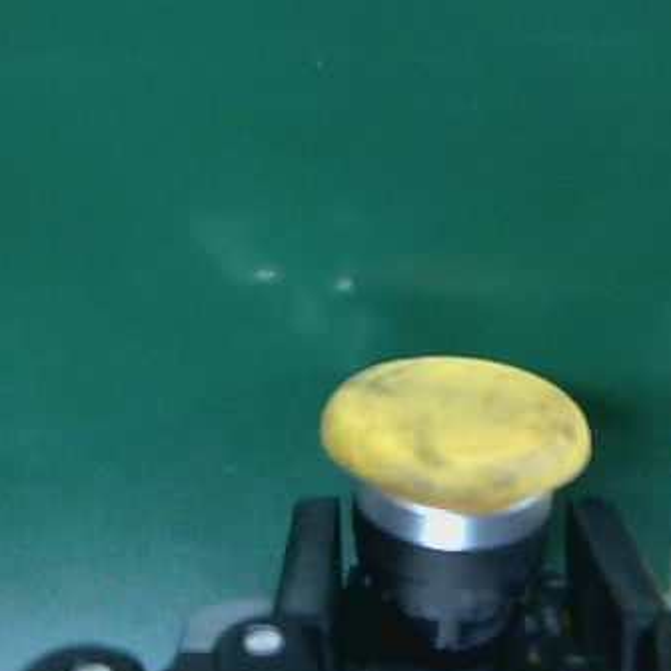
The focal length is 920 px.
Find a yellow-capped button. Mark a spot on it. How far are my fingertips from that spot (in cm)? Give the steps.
Where the fingertips would meet: at (456, 562), depth ≈ 16.0 cm
Yellow-capped button: at (472, 436), depth ≈ 13.4 cm
Ahead = object depth - fingertip depth = 13.4 - 16.0 = -2.6 cm
Right of the fingertips ≈ 0.1 cm
Down from the fingertips ≈ -2.8 cm
Distance = sqrt(ahead^2 + right^2 + down^2) = sqrt((-2.6)^2 + 0.1^2 + (-2.8)^2) = 3.8 cm
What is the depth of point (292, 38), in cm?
15.1
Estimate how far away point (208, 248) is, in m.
0.159
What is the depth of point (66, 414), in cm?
16.7
